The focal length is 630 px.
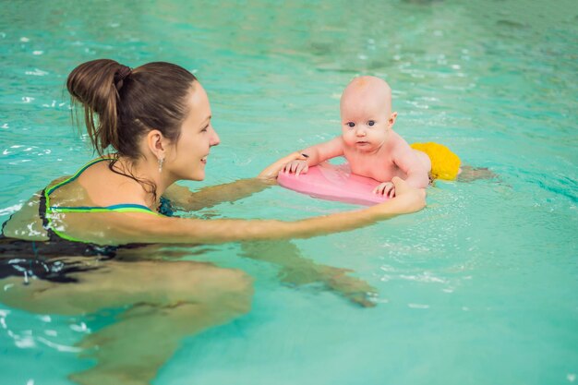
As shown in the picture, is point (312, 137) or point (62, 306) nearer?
point (62, 306)

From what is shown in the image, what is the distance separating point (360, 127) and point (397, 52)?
579cm

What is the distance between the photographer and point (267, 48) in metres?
8.88

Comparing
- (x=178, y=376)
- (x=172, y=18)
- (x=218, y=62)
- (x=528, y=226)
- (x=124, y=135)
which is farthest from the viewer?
(x=172, y=18)

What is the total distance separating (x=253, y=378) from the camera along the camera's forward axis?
2197 mm

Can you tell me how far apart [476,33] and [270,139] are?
6878 mm

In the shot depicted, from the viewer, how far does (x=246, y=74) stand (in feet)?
24.4

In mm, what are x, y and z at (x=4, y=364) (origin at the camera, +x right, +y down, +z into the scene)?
(-979, 590, 2178)

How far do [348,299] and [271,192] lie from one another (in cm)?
133

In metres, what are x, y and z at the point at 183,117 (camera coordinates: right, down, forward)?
(-0.46, -0.32, 2.74)

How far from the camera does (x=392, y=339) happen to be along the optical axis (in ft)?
7.90

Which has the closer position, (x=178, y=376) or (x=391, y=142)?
(x=178, y=376)

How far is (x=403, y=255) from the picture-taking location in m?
3.00

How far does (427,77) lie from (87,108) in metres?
5.78

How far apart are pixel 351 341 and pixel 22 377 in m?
1.16

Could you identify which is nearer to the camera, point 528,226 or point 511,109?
point 528,226

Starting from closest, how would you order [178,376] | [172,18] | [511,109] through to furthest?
[178,376] < [511,109] < [172,18]

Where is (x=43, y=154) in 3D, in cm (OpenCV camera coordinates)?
(-169, -26, 436)

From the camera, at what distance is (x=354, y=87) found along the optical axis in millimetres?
3783

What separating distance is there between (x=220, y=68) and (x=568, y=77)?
424 centimetres

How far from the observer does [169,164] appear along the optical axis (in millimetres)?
2836

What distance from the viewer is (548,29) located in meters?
11.0

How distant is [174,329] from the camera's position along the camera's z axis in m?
2.32
